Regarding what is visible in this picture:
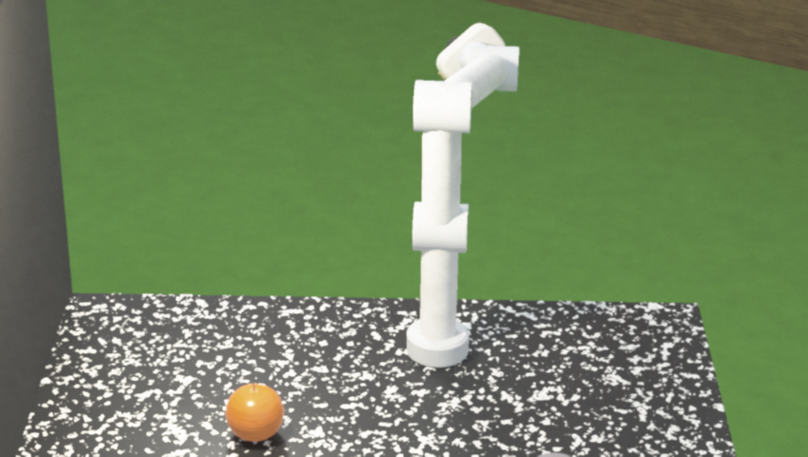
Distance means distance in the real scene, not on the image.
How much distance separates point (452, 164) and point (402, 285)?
6.185ft

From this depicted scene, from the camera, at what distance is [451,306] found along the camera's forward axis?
7.951 ft

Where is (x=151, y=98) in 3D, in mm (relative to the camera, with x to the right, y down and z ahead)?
(-711, -365, 5040)

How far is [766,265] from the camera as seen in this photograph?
4.271 meters

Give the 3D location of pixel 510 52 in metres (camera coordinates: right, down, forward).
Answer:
(0.152, -0.251, 2.558)

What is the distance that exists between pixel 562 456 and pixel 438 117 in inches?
18.08

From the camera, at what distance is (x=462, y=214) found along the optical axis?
235.7cm

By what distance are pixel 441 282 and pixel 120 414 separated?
457mm

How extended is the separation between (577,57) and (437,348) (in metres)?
3.008

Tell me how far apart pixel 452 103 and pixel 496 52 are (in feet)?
1.120

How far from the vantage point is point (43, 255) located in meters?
2.408

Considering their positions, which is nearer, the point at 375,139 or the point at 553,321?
the point at 553,321

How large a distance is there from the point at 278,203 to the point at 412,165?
400mm

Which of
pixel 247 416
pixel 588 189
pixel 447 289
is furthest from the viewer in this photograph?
pixel 588 189

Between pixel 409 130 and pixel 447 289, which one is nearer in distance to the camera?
pixel 447 289

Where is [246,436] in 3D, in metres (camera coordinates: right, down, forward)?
(-0.199, 0.263, 2.268)

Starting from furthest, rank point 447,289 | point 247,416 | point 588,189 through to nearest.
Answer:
point 588,189 > point 447,289 > point 247,416

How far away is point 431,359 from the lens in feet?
7.998

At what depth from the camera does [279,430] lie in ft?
7.597

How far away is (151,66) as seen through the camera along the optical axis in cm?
523.3

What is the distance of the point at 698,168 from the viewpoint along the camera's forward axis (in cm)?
470.8

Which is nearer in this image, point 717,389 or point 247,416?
point 247,416

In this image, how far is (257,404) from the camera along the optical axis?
88.90 inches
